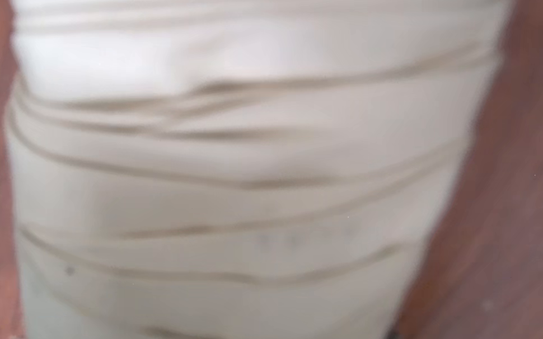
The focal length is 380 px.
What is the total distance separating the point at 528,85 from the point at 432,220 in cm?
2.8

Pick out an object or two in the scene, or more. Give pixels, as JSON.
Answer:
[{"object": "cream umbrella", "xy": [228, 158]}]

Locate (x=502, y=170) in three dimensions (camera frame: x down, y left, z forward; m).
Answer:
(0.000, -0.043, 0.080)

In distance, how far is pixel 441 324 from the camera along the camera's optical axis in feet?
0.32

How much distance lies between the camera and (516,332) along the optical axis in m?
0.10

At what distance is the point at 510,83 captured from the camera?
74 millimetres

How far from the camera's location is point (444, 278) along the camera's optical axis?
91 millimetres

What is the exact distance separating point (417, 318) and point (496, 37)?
0.195 ft

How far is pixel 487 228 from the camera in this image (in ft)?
0.28

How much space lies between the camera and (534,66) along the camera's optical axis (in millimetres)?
72

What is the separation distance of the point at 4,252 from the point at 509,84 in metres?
0.12

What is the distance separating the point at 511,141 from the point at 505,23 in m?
0.02

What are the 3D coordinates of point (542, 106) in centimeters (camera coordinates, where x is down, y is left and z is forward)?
(-1.1, -4.7, 7.5)

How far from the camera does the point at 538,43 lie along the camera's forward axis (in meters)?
0.07

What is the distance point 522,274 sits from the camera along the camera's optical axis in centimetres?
8.9
